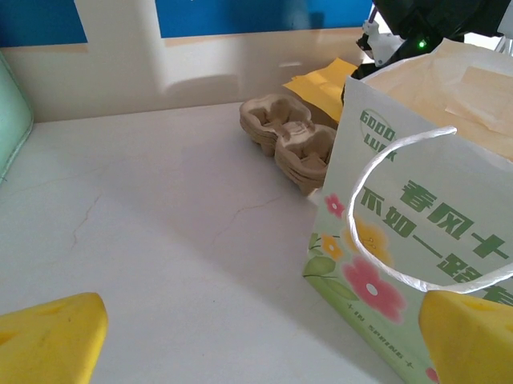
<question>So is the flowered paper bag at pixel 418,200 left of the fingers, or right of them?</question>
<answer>Right</answer>
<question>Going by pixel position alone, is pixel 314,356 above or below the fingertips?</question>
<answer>Below</answer>
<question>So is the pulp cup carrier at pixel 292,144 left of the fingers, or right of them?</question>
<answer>Right</answer>
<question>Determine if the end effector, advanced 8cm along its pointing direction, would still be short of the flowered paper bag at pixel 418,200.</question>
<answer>Yes</answer>
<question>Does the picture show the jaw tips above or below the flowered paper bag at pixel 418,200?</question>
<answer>Below</answer>
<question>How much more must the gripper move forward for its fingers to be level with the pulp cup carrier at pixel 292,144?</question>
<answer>0.394m</answer>
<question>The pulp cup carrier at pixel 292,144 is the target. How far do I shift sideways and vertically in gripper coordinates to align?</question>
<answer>0.050m right / 0.071m down</answer>
